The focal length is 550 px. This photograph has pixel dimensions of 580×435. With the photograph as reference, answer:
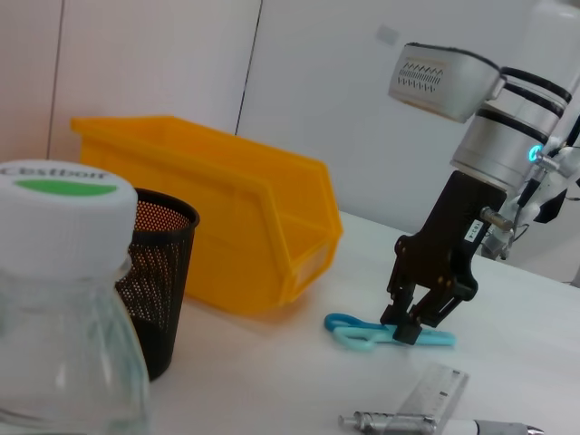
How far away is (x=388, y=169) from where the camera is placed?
82.1 cm

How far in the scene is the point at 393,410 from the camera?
1.230 feet

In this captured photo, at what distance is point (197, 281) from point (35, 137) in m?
0.204

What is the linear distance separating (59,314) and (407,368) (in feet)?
1.185

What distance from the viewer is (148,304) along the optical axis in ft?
1.076

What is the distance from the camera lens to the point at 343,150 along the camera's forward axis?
32.98 inches

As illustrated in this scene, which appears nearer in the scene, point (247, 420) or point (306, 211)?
point (247, 420)

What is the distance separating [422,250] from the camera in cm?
43.8

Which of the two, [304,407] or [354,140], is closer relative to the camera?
[304,407]

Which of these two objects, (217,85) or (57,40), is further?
(217,85)

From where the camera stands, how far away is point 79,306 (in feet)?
0.383

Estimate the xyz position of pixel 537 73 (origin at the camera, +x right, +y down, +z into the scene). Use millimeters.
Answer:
(172, -99, 379)

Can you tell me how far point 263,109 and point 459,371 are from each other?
0.541 meters

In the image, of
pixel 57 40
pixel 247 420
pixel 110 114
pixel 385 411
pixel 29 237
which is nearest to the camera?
pixel 29 237

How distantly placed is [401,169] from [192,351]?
1.693ft

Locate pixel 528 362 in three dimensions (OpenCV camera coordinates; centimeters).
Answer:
(21.5, 12.6, 49.0)

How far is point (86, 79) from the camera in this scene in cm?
53.8

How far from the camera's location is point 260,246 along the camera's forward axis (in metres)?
0.415

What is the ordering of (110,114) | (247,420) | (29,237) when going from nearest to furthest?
(29,237), (247,420), (110,114)

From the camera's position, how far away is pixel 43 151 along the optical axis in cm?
51.8

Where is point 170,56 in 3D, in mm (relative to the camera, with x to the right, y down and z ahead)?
(-133, -192, 654)

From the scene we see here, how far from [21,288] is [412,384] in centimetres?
35.3

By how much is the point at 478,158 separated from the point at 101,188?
342 mm
